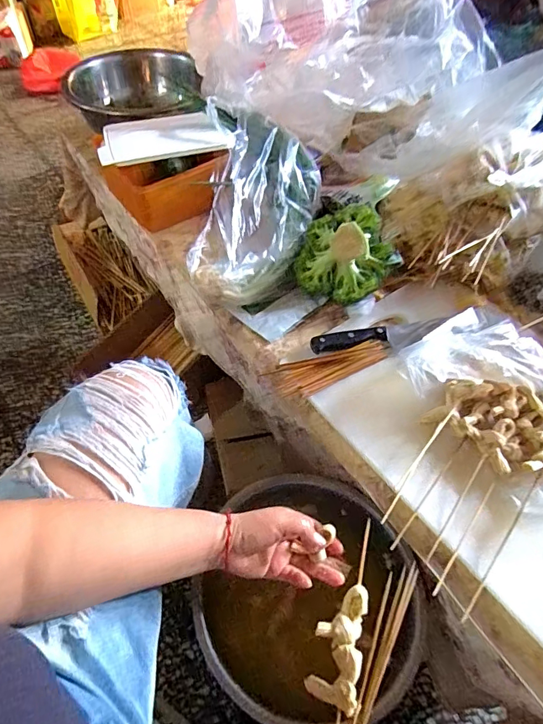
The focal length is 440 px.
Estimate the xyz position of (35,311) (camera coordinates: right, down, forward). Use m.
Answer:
(-0.638, -0.137, 1.121)

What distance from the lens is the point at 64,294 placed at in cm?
115.3

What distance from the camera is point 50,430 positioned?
43.4 cm

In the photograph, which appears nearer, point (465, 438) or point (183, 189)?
point (465, 438)

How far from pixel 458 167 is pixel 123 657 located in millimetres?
754

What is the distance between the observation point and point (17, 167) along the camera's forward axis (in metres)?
1.485

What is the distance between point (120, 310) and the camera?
1048mm

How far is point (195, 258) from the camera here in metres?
0.615

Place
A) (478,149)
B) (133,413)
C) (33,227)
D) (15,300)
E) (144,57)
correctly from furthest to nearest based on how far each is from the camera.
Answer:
(33,227), (15,300), (144,57), (478,149), (133,413)

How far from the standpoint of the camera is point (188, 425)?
542 millimetres

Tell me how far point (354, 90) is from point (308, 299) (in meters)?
0.386

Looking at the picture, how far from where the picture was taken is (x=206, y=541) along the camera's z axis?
42.4cm

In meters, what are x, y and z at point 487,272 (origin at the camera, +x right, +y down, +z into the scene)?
(0.314, -0.132, 0.666)

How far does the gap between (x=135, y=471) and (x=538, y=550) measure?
41.0cm

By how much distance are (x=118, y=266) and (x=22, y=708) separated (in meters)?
0.969

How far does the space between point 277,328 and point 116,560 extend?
35.2 centimetres

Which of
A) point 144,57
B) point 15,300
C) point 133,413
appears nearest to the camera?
point 133,413

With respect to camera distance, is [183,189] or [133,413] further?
[183,189]

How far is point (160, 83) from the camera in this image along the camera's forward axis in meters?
0.939

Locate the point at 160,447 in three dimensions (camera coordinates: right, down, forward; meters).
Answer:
(-0.123, 0.094, 0.470)

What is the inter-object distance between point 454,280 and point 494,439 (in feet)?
0.903

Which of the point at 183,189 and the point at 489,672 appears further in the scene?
the point at 183,189

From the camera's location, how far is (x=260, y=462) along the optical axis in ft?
2.803
